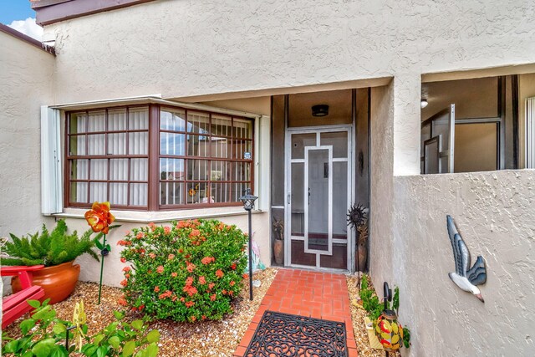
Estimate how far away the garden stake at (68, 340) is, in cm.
155.2
